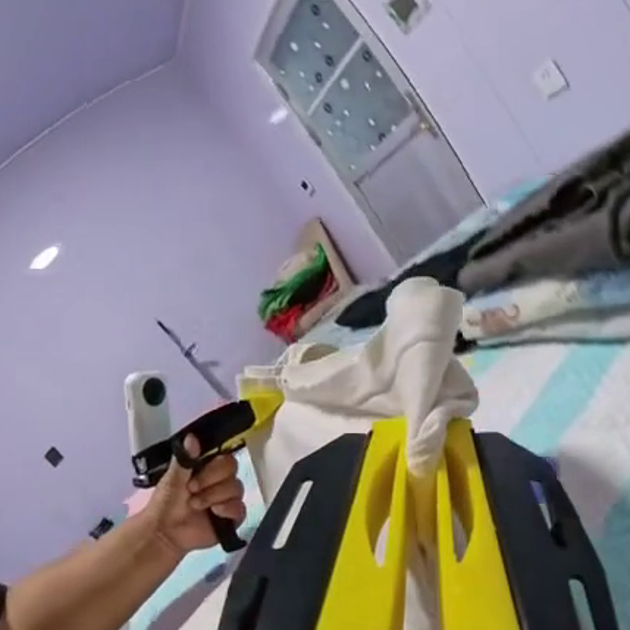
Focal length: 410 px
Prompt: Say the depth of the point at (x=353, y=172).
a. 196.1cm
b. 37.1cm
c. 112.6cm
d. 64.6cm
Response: a. 196.1cm

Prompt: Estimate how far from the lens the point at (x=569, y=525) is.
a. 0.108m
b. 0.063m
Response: b. 0.063m

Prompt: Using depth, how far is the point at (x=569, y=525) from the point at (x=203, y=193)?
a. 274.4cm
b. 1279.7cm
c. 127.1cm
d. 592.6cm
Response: a. 274.4cm

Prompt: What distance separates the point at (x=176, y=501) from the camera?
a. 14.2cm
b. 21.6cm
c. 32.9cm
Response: c. 32.9cm

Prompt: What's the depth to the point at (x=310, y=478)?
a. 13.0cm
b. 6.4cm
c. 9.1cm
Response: c. 9.1cm

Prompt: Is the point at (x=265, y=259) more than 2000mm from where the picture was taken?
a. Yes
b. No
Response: a. Yes

